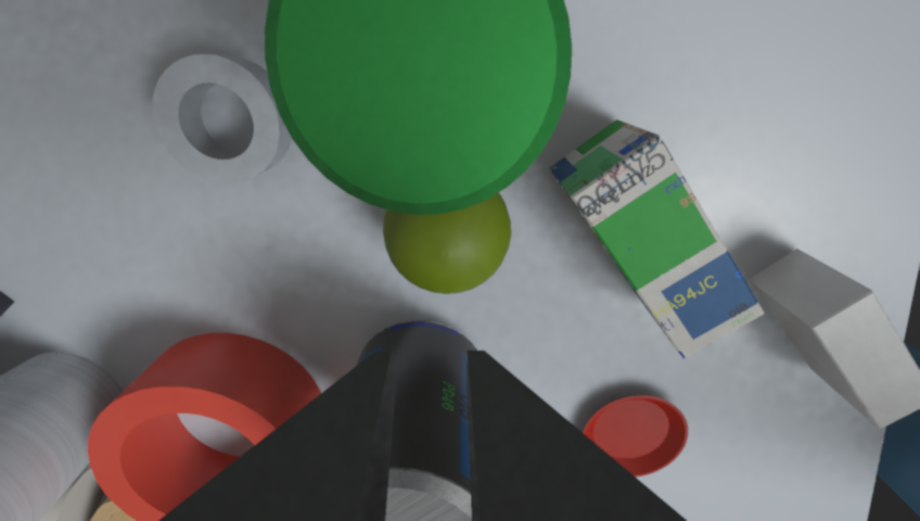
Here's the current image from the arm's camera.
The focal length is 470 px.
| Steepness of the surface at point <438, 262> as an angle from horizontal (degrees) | 9 degrees |
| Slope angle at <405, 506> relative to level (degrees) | 0 degrees |
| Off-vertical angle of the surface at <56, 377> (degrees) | 4 degrees |
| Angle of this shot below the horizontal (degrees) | 67 degrees |
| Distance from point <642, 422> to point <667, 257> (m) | 0.141 m |
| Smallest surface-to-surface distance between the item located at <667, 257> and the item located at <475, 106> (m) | 0.035 m |
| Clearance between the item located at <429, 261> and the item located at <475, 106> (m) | 0.007 m |
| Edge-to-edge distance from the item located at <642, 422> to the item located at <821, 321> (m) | 0.071 m |
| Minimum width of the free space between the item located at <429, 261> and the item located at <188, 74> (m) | 0.054 m |
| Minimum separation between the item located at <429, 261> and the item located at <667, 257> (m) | 0.024 m |
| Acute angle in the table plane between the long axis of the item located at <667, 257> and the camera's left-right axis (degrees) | 53 degrees |
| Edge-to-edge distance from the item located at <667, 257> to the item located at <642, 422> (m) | 0.054 m |
